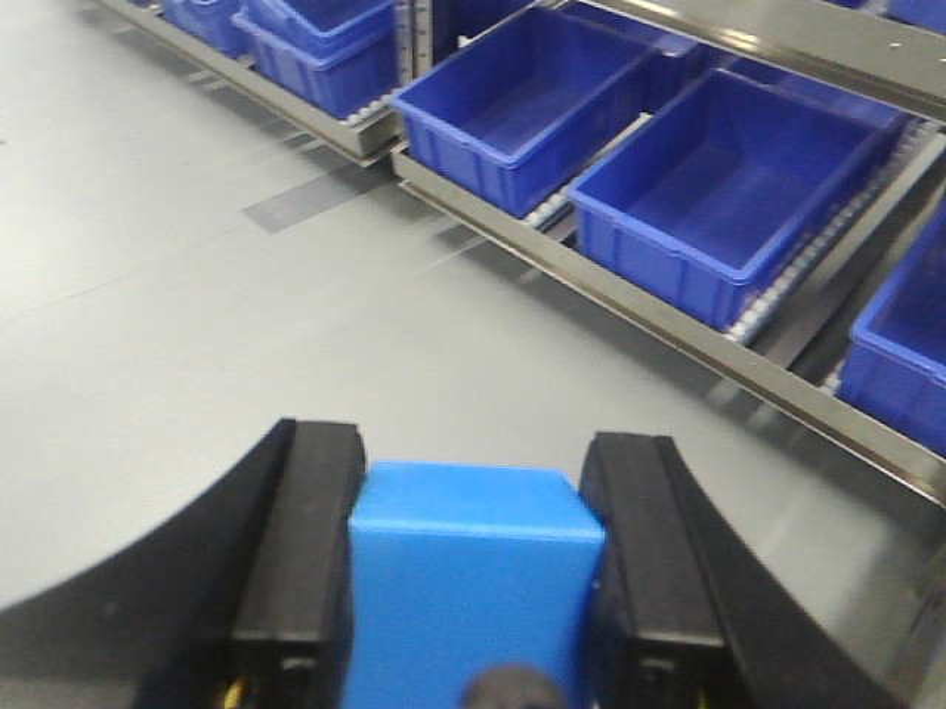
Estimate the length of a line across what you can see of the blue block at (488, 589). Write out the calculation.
Physical size: about 3.2 cm
Opposite edges: (354, 584), (587, 594)
Apparent size = sqrt((587 - 354)^2 + (594 - 584)^2) = 233 px
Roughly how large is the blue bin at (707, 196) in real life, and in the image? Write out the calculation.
Physical size: about 46.4 cm
Opposite edges: (630, 278), (798, 101)
Apparent size = sqrt((798 - 630)^2 + (278 - 101)^2) = 244 px
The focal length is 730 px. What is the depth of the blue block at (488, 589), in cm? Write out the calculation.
Distance from the camera = focal length * physical size / apparent size = 730 * 3.2 / 233 = 10.0 cm
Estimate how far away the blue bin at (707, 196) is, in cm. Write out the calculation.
Distance from the camera = focal length * physical size / apparent size = 730 * 46.4 / 244 = 138.8 cm
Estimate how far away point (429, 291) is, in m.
1.59
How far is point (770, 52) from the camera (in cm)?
94.4
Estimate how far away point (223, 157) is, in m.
1.95
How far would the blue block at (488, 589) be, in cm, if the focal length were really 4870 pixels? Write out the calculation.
Distance from the camera = focal length * physical size / apparent size = 4870 * 3.2 / 233 = 66.9 cm
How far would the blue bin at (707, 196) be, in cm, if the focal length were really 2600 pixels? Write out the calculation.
Distance from the camera = focal length * physical size / apparent size = 2600 * 46.4 / 244 = 494.4 cm
